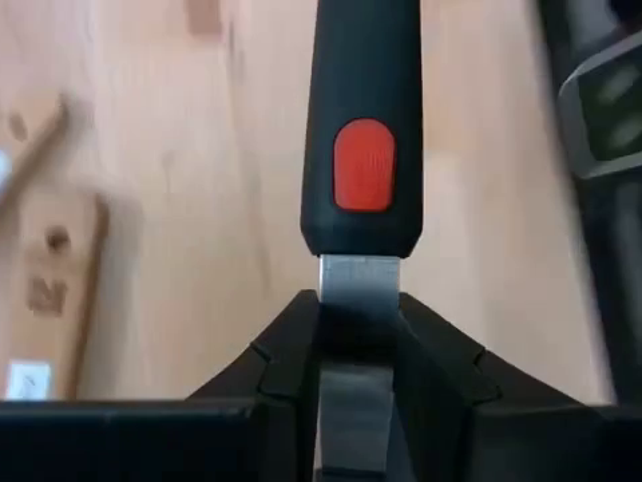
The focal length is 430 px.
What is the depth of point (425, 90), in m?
0.181
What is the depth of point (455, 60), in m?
0.185
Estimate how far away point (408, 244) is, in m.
0.087
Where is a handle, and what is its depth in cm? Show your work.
Position in the image: (364, 122)
Edge pixels: (308, 128), (421, 128)
Size in pixels = 421 - 308 = 113 px
Physical size ≈ 2.3 cm
Distance from the camera = focal length · physical size / size in pixels = 430 · 2.3 / 113 = 8.8 cm
